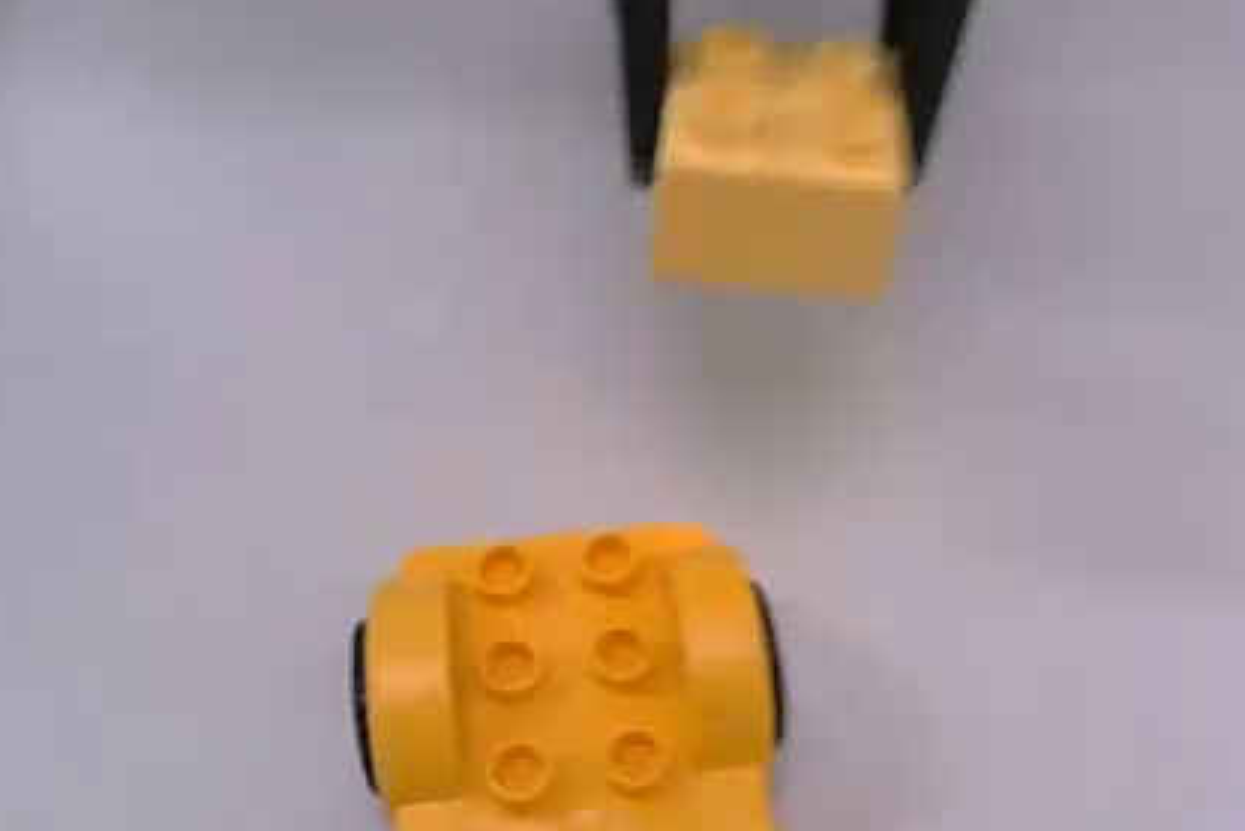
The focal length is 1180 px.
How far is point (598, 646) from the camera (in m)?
0.169
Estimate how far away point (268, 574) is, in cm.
20.4
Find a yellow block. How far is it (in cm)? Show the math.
Position in the image: (781, 181)
Edge pixels: (661, 150), (906, 176)
Span in the image = √((906 − 661)² + (176 − 150)²) = 246 px
Actual span ≈ 3.0 cm
Distance from the camera = focal length × actual span / span in the image = 1180 × 3.0 / 246 = 14.4 cm
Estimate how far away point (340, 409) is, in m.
0.224
